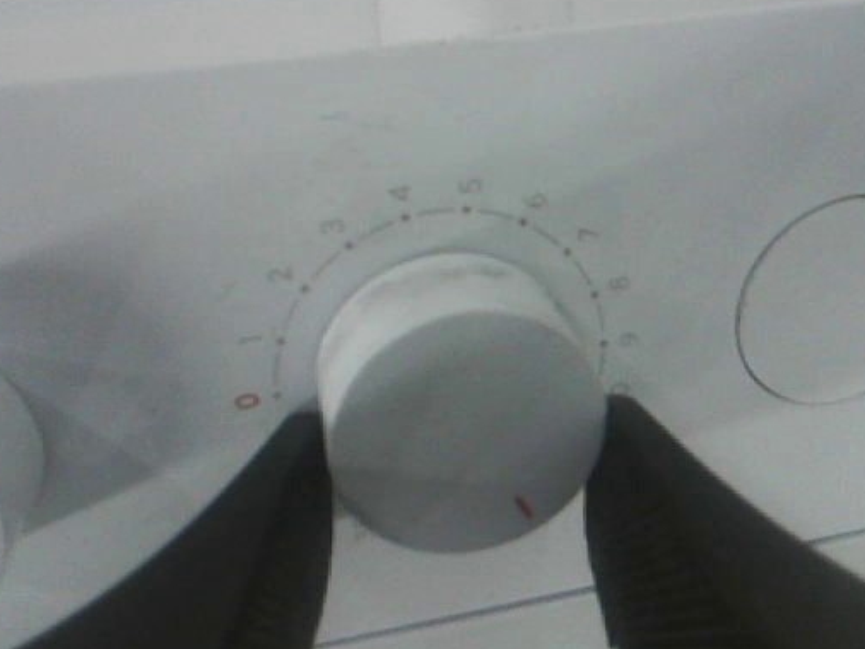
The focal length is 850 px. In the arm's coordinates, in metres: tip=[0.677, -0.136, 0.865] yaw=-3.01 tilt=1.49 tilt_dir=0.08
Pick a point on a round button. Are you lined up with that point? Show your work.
Round button: pixel (841, 301)
Spot straight below the gripper: (442, 466)
Error right in the picture ≈ -0.011 m (measured parallel to the ground, though from here the point appears right of the landing spot)
Error up in the picture ≈ 0.020 m
Picture right, in the arm's axes = (cos(yaw), sin(yaw)) = (cos(-3.01), sin(-3.01)) = (-0.991, -0.131)
Picture up, in the arm's axes = (-sin(yaw), cos(yaw)) = (0.131, -0.991)
Move = error right × picture right + error up × picture up = -0.011 × (-0.991, -0.131) + 0.020 × (0.131, -0.991) = (0.014, -0.018) m
Target = tip + move = (0.677, -0.136) + (0.014, -0.018) = (0.691, -0.154) m
Length of the move = √(0.014² + (-0.018)²) = 0.023 m
Lined up (within 0.02 m)? 0.023 ≥ 0.02, so no
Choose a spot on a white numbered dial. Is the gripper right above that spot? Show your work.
White numbered dial: pixel (457, 386)
Spot straight below the gripper: (442, 466)
Error right in the picture ≈ 0.010 m
Error up in the picture ≈ 0.018 m
Picture right, in the arm's axes = (cos(yaw), sin(yaw)) = (cos(-3.01), sin(-3.01)) = (-0.991, -0.131)
Picture up, in the arm's axes = (-sin(yaw), cos(yaw)) = (0.131, -0.991)
Move = error right × picture right + error up × picture up = 0.010 × (-0.991, -0.131) + 0.018 × (0.131, -0.991) = (-0.008, -0.019) m
Target = tip + move = (0.677, -0.136) + (-0.008, -0.019) = (0.669, -0.155) m
Length of the move = √((-0.008)² + (-0.019)²) = 0.021 m
Lined up (within 0.02 m)? 0.021 ≥ 0.02, so no
